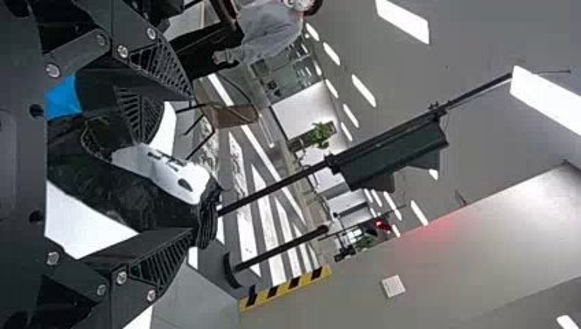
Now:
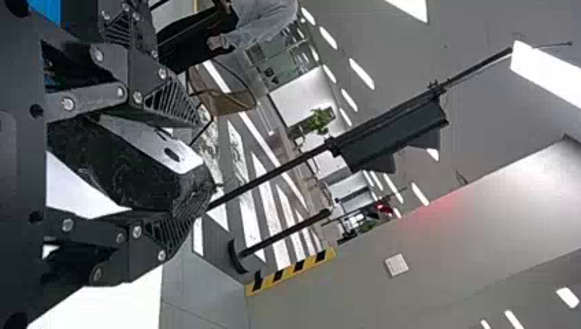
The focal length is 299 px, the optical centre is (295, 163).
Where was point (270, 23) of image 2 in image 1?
[275, 40]
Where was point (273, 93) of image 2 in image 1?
[275, 106]
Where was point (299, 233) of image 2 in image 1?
[296, 248]
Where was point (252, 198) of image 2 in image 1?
[250, 211]
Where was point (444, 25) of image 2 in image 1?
[446, 47]
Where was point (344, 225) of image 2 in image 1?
[341, 240]
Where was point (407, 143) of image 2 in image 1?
[407, 163]
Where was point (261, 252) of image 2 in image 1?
[256, 267]
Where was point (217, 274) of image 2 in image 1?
[210, 289]
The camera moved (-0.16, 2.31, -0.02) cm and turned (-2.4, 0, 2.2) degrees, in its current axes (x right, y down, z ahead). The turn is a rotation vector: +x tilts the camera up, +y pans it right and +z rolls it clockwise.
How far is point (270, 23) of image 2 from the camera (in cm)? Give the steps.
Match in image 1: (275, 40)
Lens distortion: small
With the camera's turn undone = (275, 40) rotated by (2.4, 0, -2.2) degrees = (270, 26)
Disparity in y = 26 − 23 = 3 px, too small to triangulate
Depth by eye ≈ 209.3 cm
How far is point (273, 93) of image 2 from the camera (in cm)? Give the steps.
Match in image 1: (275, 106)
Lens distortion: small
With the camera's turn undone = (275, 106) rotated by (2.4, 0, -2.2) degrees = (272, 94)
Disparity in x = 272 − 273 = -1 px, too small to triangulate
Depth by eye ≈ 766.4 cm
